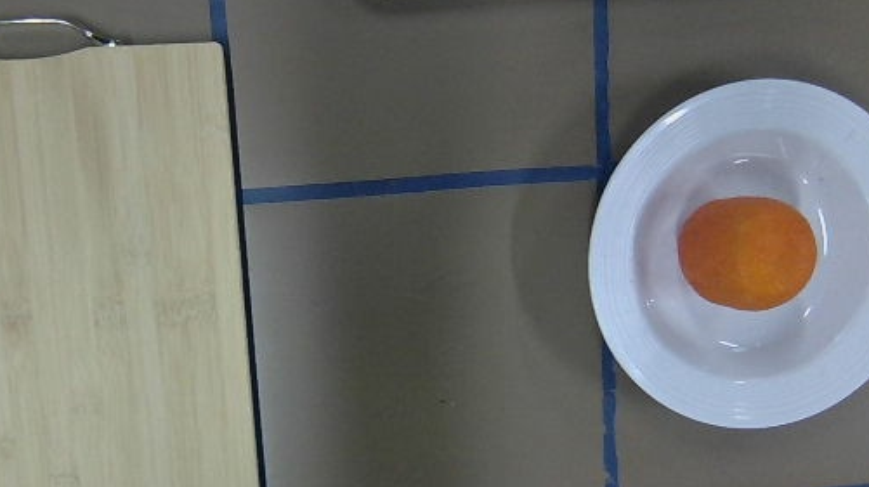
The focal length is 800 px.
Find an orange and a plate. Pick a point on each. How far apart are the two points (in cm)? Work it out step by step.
Orange: pixel (744, 246), depth ≈ 46.9 cm
Plate: pixel (791, 142), depth ≈ 51.0 cm
Offset in the image plane ≈ 8.4 cm
Depth offset = 51.0 − 46.9 = 4.1 cm
Distance = √(offset in the image plane² + depth offset²) = √(8.4² + 4.1²) = 9.3 cm
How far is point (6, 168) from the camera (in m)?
0.494
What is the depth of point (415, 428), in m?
0.542
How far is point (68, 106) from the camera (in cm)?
49.2
